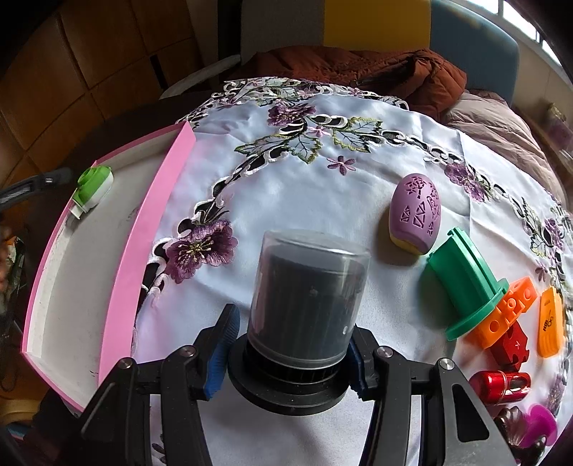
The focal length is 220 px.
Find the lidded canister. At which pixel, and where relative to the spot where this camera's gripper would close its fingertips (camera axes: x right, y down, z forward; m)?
(308, 297), offset (0.007, -0.021, -0.058)

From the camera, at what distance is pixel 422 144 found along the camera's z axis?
20.5 cm

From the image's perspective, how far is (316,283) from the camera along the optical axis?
7.1 centimetres

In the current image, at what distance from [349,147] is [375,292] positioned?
0.15m

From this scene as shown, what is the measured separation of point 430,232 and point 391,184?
6.8 centimetres

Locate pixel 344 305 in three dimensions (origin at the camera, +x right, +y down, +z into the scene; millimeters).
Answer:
(21, 19, 73)

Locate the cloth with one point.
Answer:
[297, 186]

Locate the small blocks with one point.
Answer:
[515,312]

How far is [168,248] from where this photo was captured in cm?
16.2

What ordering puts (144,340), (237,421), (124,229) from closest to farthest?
(237,421), (144,340), (124,229)

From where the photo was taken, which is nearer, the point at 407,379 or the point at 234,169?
the point at 407,379

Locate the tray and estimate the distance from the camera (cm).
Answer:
(150, 229), 15.7 cm

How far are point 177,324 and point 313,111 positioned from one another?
281mm

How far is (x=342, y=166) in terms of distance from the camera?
0.615ft

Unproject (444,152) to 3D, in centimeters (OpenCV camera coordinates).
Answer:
(19.8, -12.2, 19.9)

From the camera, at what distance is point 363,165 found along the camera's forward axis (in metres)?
0.19

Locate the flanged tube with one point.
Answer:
[465,283]

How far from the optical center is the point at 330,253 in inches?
2.82

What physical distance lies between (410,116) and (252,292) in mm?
322

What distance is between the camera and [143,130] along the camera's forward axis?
0.31 meters

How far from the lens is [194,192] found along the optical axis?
19.4cm

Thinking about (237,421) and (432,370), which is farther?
(237,421)
